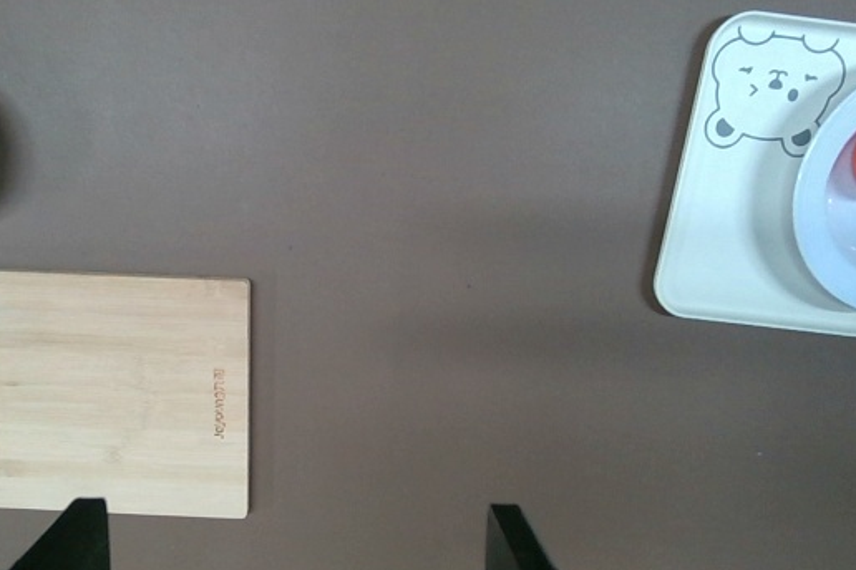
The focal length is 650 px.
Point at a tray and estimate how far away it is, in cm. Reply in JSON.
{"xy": [777, 70], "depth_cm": 55.0}
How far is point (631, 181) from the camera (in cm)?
57.3
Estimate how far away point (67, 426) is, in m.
0.61
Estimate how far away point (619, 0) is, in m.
0.54
